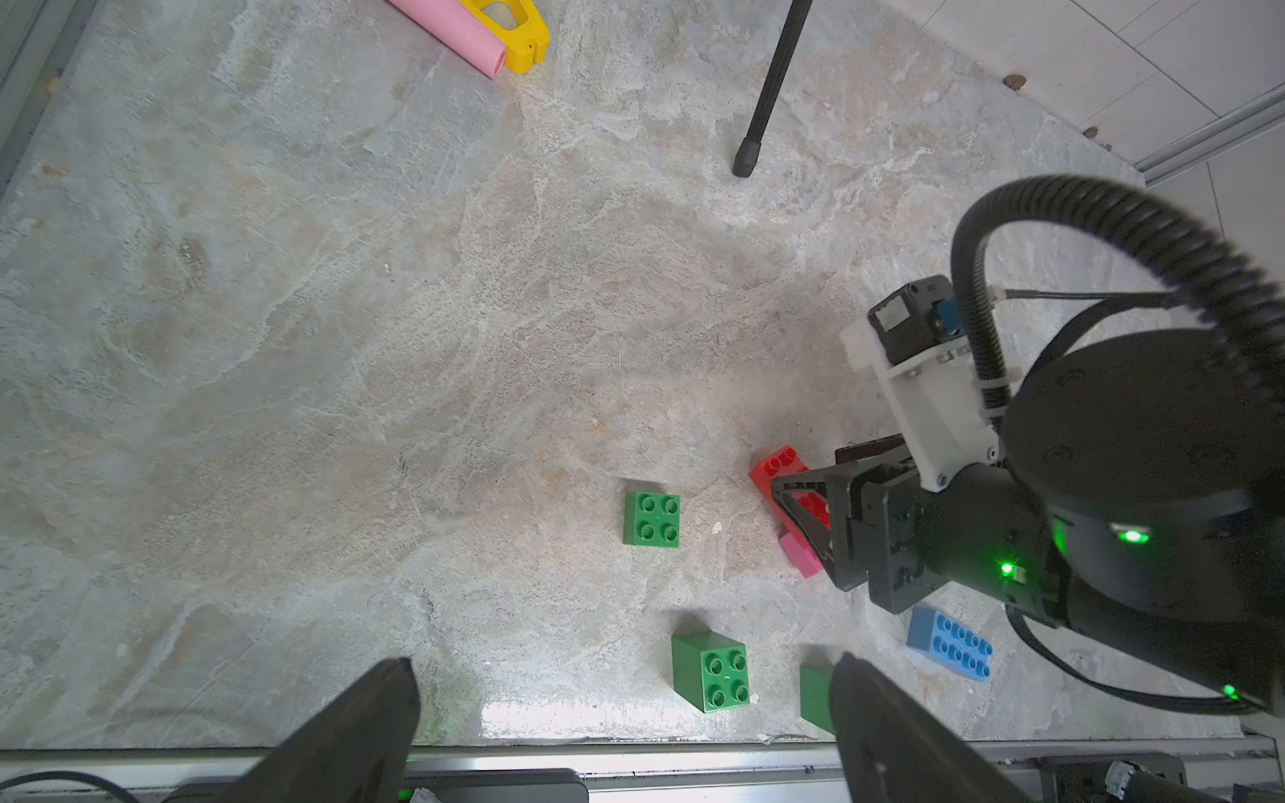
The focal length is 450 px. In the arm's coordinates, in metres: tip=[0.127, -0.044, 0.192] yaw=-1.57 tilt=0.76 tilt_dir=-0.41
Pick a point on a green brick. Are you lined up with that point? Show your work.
Green brick: pixel (711, 670)
Going straight down, the gripper lands at: (511, 581)
Gap right in the image ≈ 0.114 m
Gap up in the image ≈ -0.050 m
Image right, in the arm's axes = (cos(yaw), sin(yaw)) = (cos(-1.57), sin(-1.57)) = (0.001, -1.000)
Image up, in the arm's axes = (-sin(yaw), cos(yaw)) = (1.000, 0.001)
Move = gap right × image right + gap up × image up = 0.114 × (0.001, -1.000) + (-0.050) × (1.000, 0.001) = (-0.050, -0.114) m
Goal = tip + move = (0.127, -0.044) + (-0.050, -0.114) = (0.077, -0.158) m
Length of the move = √((-0.050)² + (-0.114)²) = 0.124 m
Lined up (within 0.02 m)? 0.124 ≥ 0.02, so no
